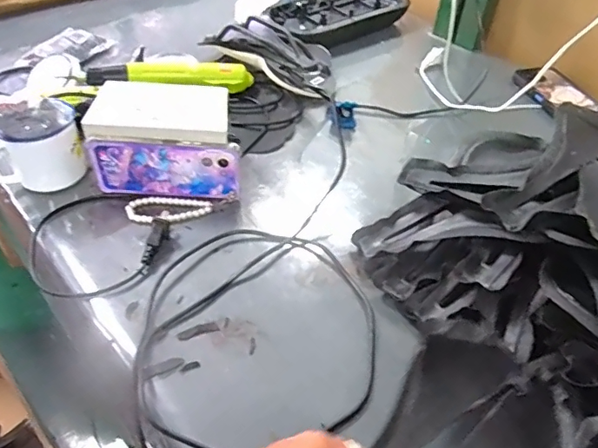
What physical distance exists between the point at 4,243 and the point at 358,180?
1.025 meters

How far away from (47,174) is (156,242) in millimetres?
186

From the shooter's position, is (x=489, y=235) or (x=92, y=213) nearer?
(x=489, y=235)

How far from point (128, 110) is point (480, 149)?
15.90 inches

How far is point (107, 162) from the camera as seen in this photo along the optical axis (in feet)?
1.849

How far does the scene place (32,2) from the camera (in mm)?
942

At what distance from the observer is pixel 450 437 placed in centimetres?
36.4

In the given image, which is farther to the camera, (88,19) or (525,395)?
(88,19)

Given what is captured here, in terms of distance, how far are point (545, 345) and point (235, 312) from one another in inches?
11.61

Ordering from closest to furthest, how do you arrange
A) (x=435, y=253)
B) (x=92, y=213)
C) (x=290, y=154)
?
(x=435, y=253), (x=92, y=213), (x=290, y=154)

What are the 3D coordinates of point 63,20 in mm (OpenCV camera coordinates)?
(-471, -409, 998)

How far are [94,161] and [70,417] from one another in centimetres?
111.1

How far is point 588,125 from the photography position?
0.504 metres

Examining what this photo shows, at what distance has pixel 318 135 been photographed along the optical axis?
72.4 cm

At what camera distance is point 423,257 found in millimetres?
530

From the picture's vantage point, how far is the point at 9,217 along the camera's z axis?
1.180 metres

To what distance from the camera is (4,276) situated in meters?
1.463

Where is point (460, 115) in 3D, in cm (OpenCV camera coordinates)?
(25.2, -17.0, 77.4)

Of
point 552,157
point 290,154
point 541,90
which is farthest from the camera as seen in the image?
point 541,90

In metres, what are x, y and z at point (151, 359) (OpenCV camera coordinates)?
(-0.131, 0.122, 0.445)

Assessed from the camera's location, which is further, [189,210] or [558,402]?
[189,210]

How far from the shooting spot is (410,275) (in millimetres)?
515

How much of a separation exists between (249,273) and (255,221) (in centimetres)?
9.2
